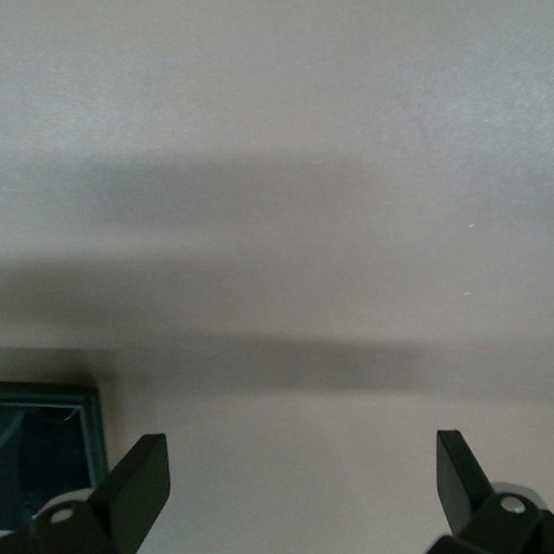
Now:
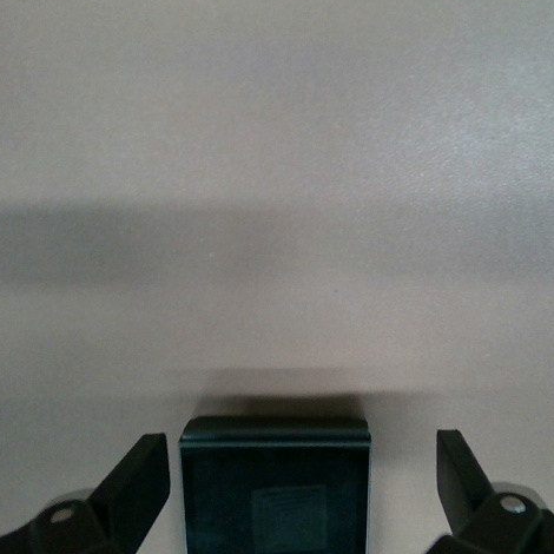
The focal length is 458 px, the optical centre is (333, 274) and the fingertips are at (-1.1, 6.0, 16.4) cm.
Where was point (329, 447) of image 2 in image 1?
[48, 407]
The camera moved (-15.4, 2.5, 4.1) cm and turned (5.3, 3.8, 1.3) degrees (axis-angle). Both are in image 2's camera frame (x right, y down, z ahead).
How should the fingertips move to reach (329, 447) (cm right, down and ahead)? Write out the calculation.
Same point in image 1: (48, 407)
Lens distortion: small
Corrected for the turn = (48, 407) rotated by (-5.3, -3.8, -1.3) degrees = (-3, 469)
Disparity in x = -3 - 329 = -332 px
Pixels from centre = -3 - 333 = -336 px
Depth = (focal length × move right - pixels from centre × move ahead) / disparity = (458 × (-15.4) - (-336) × 4.1) / (-332) = (-7053.2 - (-1377.6)) / (-332) = -5675.6 / (-332) = 17.1 cm
Right of the camera = (x - centre x) × depth / focal length = (329 - 333) × 17.1 / 458 = -0.1 cm
Down from the camera = (y - centre y) × depth / focal length = (447 - 274) × 17.1 / 458 = 6.5 cm
From the fingertips = (right, down, depth) - fingertips = (-0.1, 6.5, 17.1) - (-1.1, 6.0, 16.4) = (1.0, 0.5, 0.7) cm
Between the fingers? maybe
